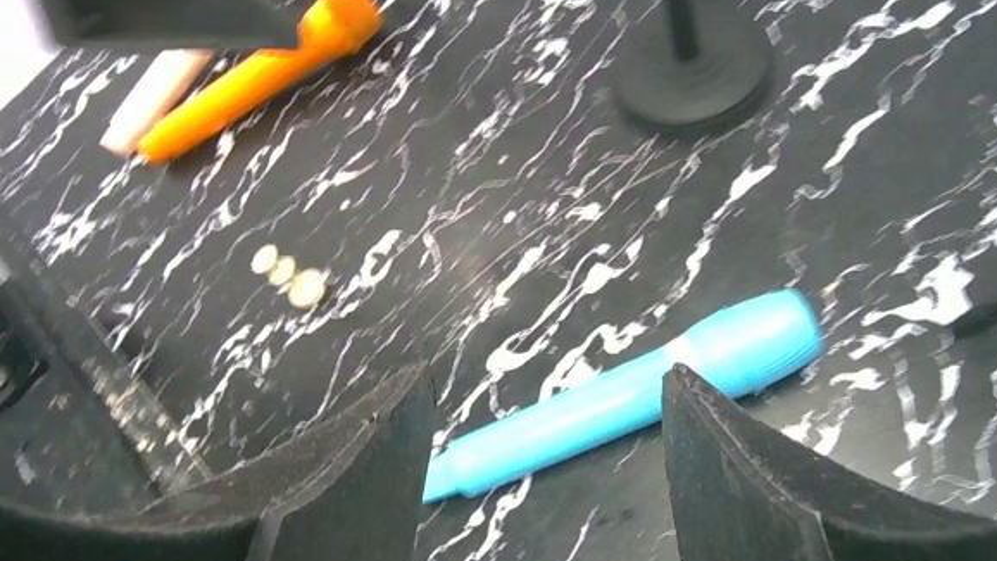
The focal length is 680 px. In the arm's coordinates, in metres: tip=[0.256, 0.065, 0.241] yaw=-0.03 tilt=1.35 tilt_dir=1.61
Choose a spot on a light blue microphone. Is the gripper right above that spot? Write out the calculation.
Light blue microphone: pixel (756, 342)
Spot straight below the gripper: (678, 527)
Gap right in the image ≈ 0.050 m
Gap up in the image ≈ 0.078 m
Image right, in the arm's axes = (cos(yaw), sin(yaw)) = (cos(-0.03), sin(-0.03)) = (1.000, -0.030)
Image up, in the arm's axes = (-sin(yaw), cos(yaw)) = (0.030, 1.000)
Move = gap right · image right + gap up · image up = 0.050 · (1.000, -0.030) + 0.078 · (0.030, 1.000) = (0.052, 0.076) m
Target = tip + move = (0.256, 0.065) + (0.052, 0.076) = (0.308, 0.141) m
Distance to move = √(0.052² + 0.076²) = 0.092 m
Lined up (within 0.02 m)? 0.092 ≥ 0.02, so no
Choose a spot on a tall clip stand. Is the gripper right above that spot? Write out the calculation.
Tall clip stand: pixel (692, 68)
Spot straight below the gripper: (678, 527)
Gap right in the image ≈ 0.036 m
Gap up in the image ≈ 0.280 m
Image right, in the arm's axes = (cos(yaw), sin(yaw)) = (cos(-0.03), sin(-0.03)) = (1.000, -0.030)
Image up, in the arm's axes = (-sin(yaw), cos(yaw)) = (0.030, 1.000)
Move = gap right · image right + gap up · image up = 0.036 · (1.000, -0.030) + 0.280 · (0.030, 1.000) = (0.044, 0.279) m
Target = tip + move = (0.256, 0.065) + (0.044, 0.279) = (0.300, 0.344) m
Distance to move = √(0.044² + 0.279²) = 0.282 m
Lined up (within 0.02 m)? 0.282 ≥ 0.02, so no
